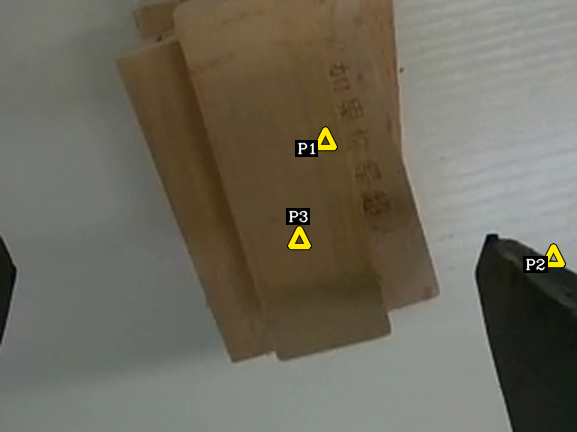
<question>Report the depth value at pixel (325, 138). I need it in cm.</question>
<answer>15.9 cm</answer>
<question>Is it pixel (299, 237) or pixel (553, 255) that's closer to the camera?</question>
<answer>pixel (299, 237)</answer>
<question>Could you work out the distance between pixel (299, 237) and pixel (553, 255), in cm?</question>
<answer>9.2 cm</answer>
